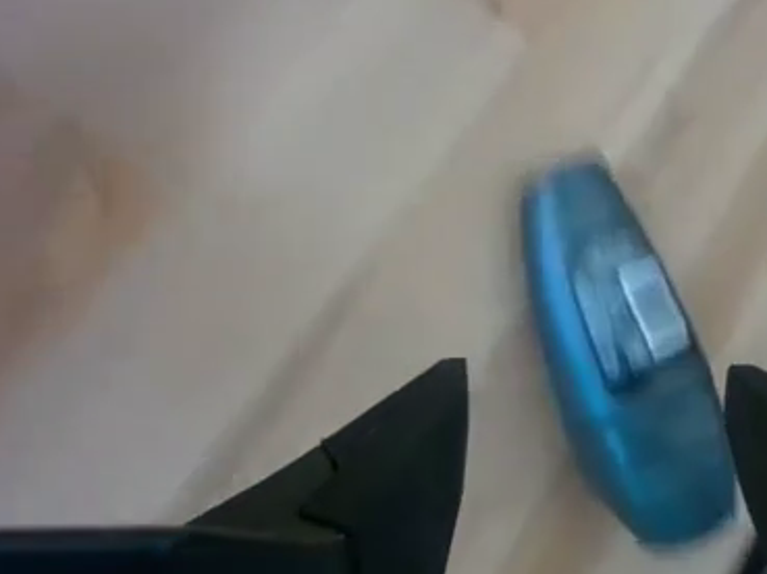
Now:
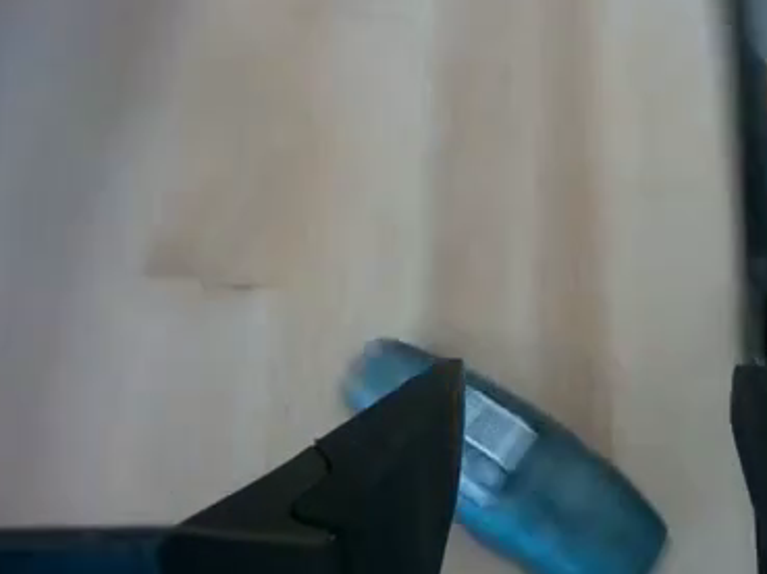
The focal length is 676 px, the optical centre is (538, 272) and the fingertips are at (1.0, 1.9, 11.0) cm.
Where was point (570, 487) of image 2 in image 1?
[688, 422]
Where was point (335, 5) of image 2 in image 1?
out of view
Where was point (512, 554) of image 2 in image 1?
[595, 440]
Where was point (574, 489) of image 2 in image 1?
[691, 427]
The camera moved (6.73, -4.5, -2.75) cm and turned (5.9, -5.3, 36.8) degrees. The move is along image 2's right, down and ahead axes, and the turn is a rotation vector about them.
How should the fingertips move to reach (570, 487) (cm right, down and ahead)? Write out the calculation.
Match in image 1: (688, 422)
Lens distortion: small
Without the rotation = (688, 422) rotated by (-5.9, 5.3, -36.8) degrees = (841, 350)
Shift in x = 841 - 570 = 271 px
Pixels from centre = 841 - 538 = 303 px
Depth = (focal length × move right - pixels from centre × move ahead) / shift = (676 × 6.73 - 303 × (-2.75)) / 271 = (4549.48 - (-833.25)) / 271 = 5382.73 / 271 = 19.9 cm
Right of the camera = (x - centre x) × depth / focal length = (570 - 538) × 19.9 / 676 = 0.9 cm
Down from the camera = (y - centre y) × depth / focal length = (487 - 272) × 19.9 / 676 = 6.3 cm
From the fingertips = (right, down, depth) - fingertips = (0.9, 6.3, 19.9) - (1.0, 1.9, 11.0) = (-0.1, 4.4, 8.9) cm
Between the fingers? no
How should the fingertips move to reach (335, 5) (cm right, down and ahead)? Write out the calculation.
Match in image 1: out of view, so can't triangulate
Estimated depth ≈ 26.1 cm
Right of the camera = (x - centre x) × depth / focal length = (335 - 538) × 26.1 / 676 = -7.8 cm
Down from the camera = (y - centre y) × depth / focal length = (5 - 272) × 26.1 / 676 = -10.3 cm
From the fingertips = (right, down, depth) - fingertips = (-7.8, -10.3, 26.1) - (1.0, 1.9, 11.0) = (-8.8, -12.2, 15.1) cm
Between the fingers? no
